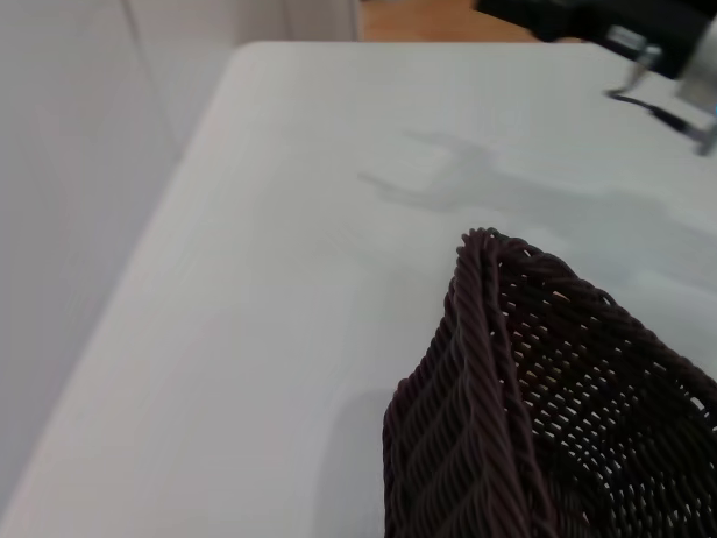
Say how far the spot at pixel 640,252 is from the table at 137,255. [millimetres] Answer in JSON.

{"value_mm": 397}

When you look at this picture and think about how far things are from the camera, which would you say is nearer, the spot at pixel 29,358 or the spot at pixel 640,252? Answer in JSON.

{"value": "spot at pixel 29,358"}

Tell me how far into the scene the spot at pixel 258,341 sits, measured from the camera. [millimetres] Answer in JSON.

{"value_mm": 513}

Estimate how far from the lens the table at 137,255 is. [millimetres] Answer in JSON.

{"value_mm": 581}

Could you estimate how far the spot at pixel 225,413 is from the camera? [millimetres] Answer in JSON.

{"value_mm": 472}

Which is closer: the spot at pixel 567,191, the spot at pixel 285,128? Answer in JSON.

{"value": "spot at pixel 567,191"}

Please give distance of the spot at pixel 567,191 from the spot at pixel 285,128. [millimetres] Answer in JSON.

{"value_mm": 272}

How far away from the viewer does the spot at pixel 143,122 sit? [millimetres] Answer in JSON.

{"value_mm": 592}

